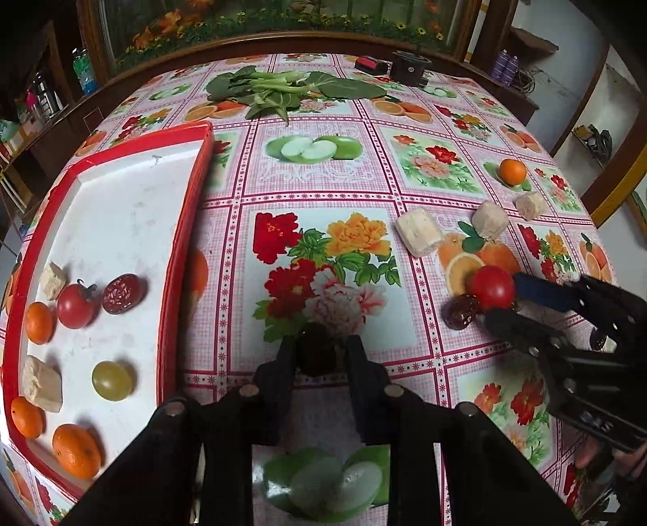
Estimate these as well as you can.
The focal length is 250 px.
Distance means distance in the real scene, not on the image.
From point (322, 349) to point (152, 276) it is 11.8 cm.
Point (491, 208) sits 15.9 cm from the camera.
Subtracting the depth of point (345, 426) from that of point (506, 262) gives 5.4 cm.
